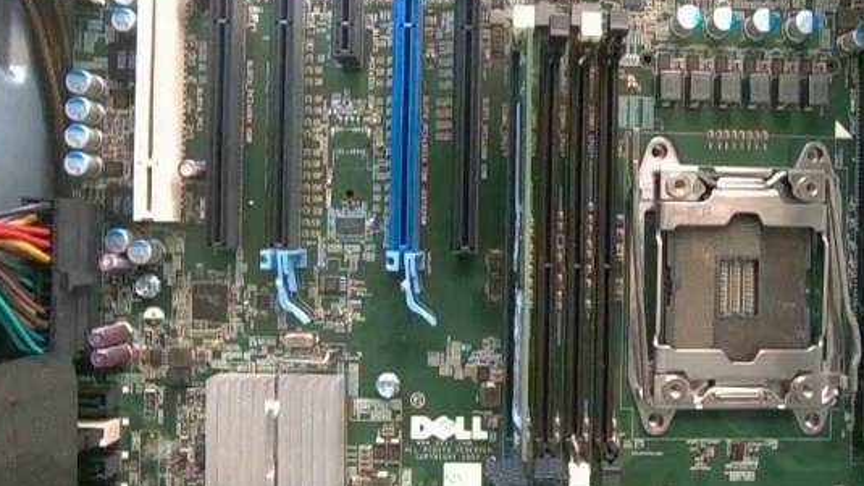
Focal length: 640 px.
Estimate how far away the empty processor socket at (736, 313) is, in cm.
22.4
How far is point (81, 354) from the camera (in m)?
0.208
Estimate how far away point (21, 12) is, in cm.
20.6
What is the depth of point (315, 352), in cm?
22.1
